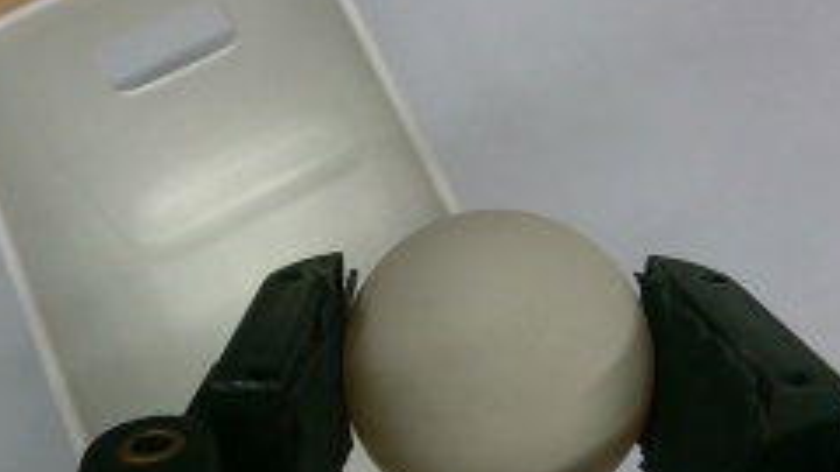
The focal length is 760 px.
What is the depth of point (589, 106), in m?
0.273
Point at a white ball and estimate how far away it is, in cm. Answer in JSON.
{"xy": [498, 333], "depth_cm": 9.2}
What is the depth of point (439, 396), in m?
0.089
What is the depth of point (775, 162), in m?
0.262
